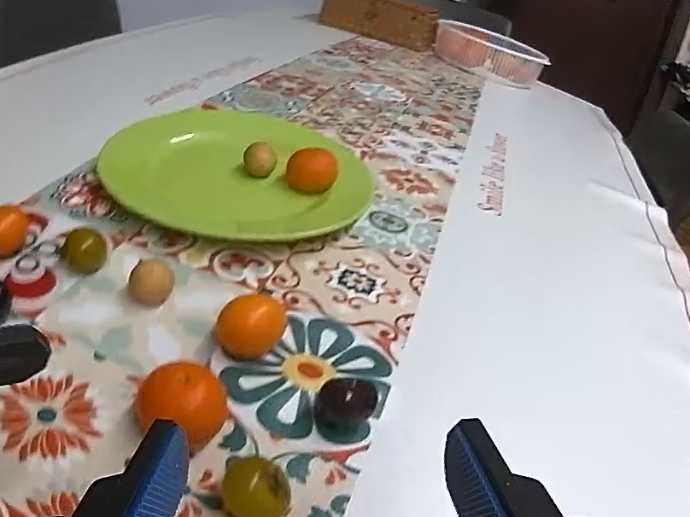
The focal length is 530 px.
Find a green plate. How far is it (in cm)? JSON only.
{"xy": [173, 167], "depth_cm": 41.6}
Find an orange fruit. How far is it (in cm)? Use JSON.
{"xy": [183, 394], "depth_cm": 21.1}
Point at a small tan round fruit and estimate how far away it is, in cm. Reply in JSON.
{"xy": [149, 282], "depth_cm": 28.0}
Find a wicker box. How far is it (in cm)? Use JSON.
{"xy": [368, 13], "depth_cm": 105.4}
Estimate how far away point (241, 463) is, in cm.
20.1
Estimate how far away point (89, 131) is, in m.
0.458
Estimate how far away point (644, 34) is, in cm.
192.1
